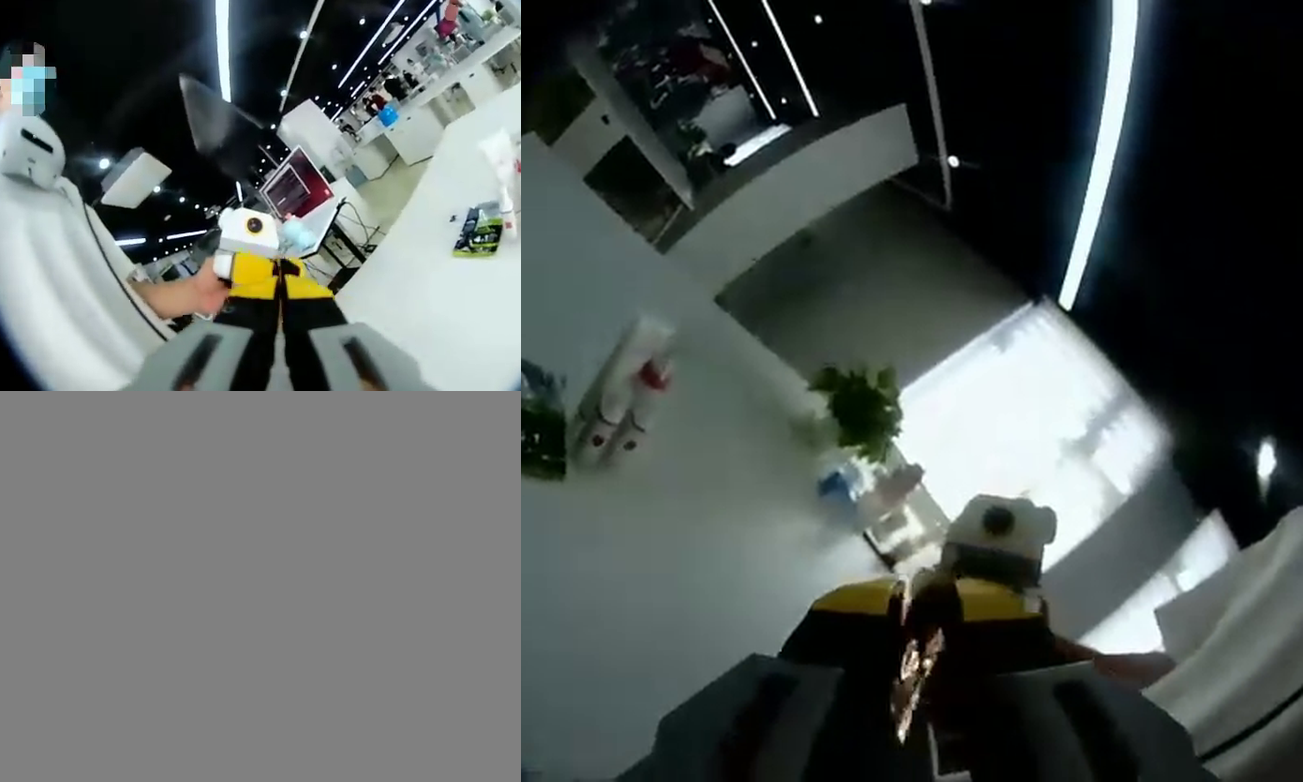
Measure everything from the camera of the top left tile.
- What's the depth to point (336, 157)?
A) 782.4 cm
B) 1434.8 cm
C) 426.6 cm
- C)
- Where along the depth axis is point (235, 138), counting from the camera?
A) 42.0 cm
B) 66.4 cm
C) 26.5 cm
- B)
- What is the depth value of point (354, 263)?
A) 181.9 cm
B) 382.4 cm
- A)
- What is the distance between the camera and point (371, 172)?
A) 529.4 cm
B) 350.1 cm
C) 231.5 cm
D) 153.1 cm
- B)
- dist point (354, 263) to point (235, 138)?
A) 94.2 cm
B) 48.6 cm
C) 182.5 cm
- C)
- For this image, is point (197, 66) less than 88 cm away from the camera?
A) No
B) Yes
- A)
